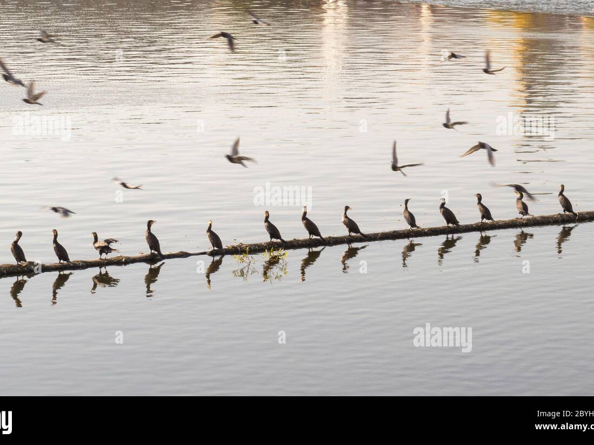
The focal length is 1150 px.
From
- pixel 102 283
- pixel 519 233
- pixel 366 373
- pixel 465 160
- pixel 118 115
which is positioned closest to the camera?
pixel 366 373

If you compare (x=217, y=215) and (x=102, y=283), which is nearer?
(x=102, y=283)

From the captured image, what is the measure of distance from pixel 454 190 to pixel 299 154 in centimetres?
952

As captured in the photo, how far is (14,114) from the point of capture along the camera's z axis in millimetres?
60941

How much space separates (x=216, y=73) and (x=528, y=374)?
2168 inches

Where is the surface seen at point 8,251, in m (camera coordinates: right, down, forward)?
(-8.55, 0.87, 33.93)

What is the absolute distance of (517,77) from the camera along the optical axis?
248ft

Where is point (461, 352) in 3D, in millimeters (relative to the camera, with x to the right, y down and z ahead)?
(3666, 2883, 25548)

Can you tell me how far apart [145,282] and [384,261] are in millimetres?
6985

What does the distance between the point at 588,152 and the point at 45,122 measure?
2695 centimetres

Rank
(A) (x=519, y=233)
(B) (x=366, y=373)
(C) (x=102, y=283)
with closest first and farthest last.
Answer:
1. (B) (x=366, y=373)
2. (C) (x=102, y=283)
3. (A) (x=519, y=233)

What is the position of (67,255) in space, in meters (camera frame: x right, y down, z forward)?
(-6.32, 0.90, 31.53)

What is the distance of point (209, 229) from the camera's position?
3266 centimetres

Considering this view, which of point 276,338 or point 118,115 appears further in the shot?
point 118,115

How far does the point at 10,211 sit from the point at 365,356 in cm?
1803

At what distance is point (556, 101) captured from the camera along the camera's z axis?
66380 millimetres

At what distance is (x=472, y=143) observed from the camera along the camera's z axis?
52.7m

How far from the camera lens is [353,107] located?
63857 mm

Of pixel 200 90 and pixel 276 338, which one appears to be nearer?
pixel 276 338

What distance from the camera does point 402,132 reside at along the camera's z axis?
2195 inches

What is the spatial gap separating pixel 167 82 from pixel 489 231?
3867cm

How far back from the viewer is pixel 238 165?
4844 centimetres

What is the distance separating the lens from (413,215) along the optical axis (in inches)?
1393
